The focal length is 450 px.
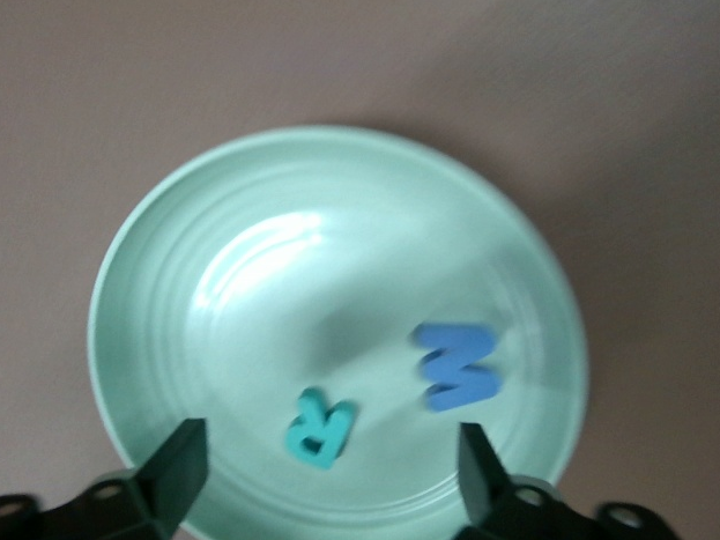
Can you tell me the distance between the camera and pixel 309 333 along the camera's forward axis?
197mm

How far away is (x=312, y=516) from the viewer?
21.8cm

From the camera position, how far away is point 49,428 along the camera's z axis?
0.237 m

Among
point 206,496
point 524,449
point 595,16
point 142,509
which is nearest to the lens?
point 142,509

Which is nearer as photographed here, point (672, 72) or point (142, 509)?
point (142, 509)

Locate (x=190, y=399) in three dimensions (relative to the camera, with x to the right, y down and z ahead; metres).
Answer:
(-0.081, 0.061, 0.211)

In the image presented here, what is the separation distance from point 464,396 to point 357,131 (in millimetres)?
117

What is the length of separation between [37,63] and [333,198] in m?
0.138

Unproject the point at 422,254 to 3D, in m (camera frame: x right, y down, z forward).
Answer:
(0.025, -0.006, 0.180)

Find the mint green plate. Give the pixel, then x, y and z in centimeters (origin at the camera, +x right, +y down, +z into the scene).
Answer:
(162, 251), at (-8.3, -0.8, 18.7)

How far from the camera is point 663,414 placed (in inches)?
7.45

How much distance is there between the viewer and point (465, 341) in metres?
0.182

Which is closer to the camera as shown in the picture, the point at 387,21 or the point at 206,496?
the point at 387,21

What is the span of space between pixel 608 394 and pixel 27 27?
0.288 metres

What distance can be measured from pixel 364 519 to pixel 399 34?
8.47 inches

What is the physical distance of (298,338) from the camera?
0.198m

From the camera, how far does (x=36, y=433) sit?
23.9 centimetres

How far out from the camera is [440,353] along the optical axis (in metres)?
0.186
